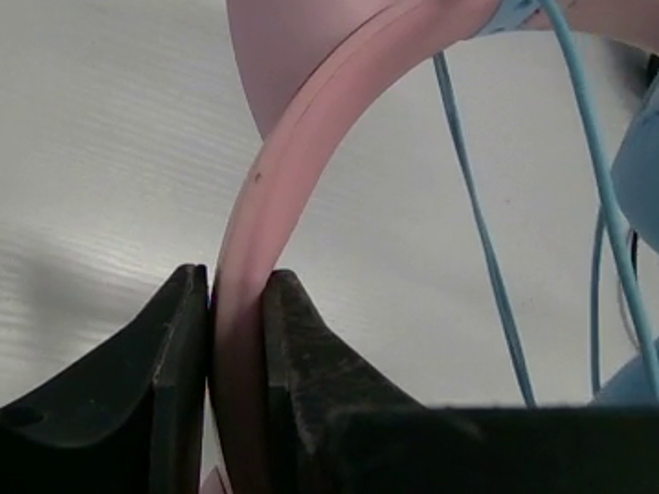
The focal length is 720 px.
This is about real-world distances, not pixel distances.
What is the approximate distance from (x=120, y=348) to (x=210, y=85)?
9.36 inches

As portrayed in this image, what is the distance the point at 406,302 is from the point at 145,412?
0.268 meters

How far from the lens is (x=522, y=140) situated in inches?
16.70

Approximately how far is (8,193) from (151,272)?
61 millimetres

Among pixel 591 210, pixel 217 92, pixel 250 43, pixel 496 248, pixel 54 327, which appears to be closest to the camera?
pixel 250 43

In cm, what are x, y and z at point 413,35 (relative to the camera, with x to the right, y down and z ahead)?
(1.6, -4.0, 13.5)

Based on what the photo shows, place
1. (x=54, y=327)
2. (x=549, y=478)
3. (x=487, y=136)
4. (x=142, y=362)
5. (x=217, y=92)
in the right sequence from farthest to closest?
(x=487, y=136), (x=217, y=92), (x=54, y=327), (x=142, y=362), (x=549, y=478)

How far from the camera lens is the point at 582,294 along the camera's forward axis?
40.7 centimetres

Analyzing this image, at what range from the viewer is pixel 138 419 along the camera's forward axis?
73 millimetres

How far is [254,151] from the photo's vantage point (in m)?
0.321

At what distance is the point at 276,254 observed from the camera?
5.33 inches

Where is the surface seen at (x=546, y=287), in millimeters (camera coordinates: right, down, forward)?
(114, 21, 394)

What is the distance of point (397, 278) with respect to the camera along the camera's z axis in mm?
341

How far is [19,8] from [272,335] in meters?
0.239

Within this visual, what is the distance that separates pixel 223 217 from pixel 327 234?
0.052m

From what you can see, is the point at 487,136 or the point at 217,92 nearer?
the point at 217,92

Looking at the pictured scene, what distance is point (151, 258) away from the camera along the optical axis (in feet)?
0.914

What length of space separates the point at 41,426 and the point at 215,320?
6.3 centimetres

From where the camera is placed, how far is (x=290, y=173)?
0.443 ft

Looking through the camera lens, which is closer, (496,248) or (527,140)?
(496,248)

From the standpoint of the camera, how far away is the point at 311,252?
0.320 m

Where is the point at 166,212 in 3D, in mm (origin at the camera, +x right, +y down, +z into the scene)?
(-67, -14, 288)

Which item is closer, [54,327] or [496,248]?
[54,327]
